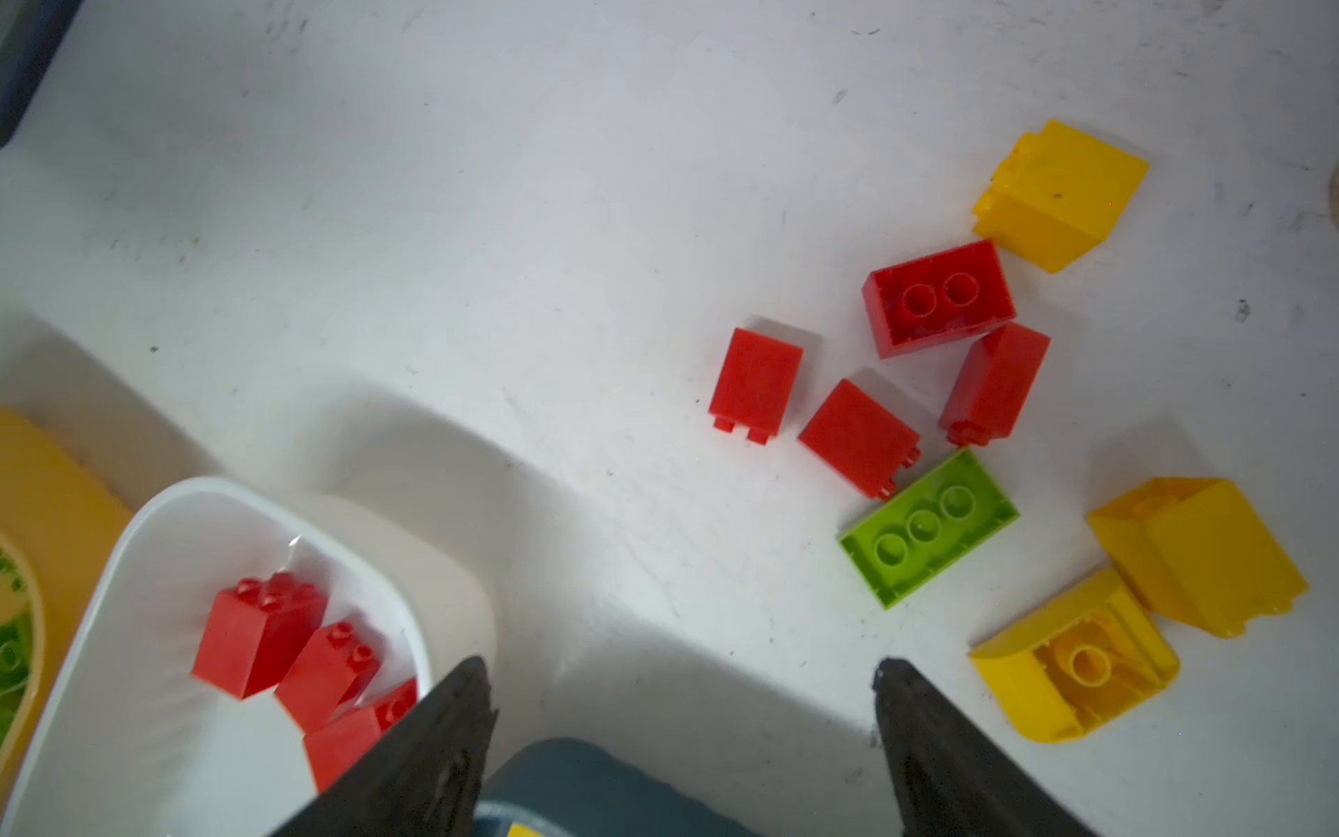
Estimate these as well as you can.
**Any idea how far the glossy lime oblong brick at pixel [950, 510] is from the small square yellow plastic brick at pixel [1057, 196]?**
0.119m

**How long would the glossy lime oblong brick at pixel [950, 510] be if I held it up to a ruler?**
0.063m

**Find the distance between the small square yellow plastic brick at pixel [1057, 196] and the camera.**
0.176m

